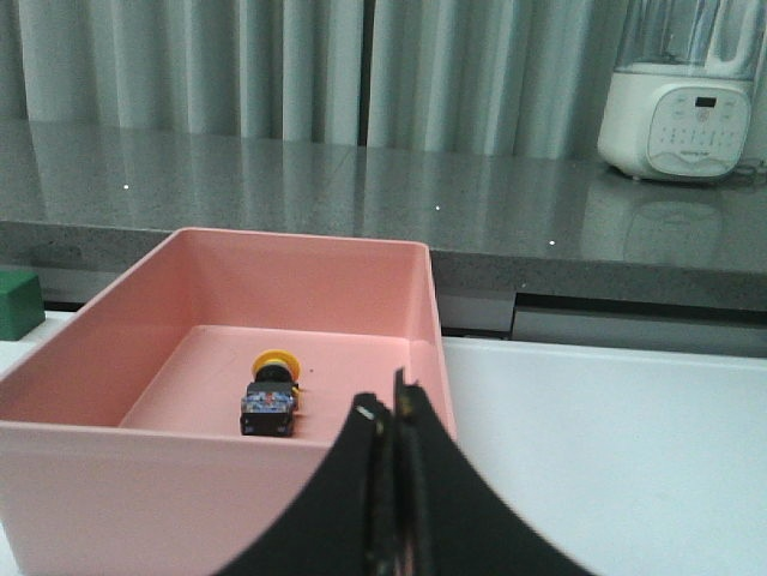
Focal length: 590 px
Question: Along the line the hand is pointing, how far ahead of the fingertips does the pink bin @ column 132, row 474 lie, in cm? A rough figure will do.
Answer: 14 centimetres more.

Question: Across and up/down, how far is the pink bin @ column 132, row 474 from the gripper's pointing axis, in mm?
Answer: Move 124 millimetres left and 121 millimetres down.

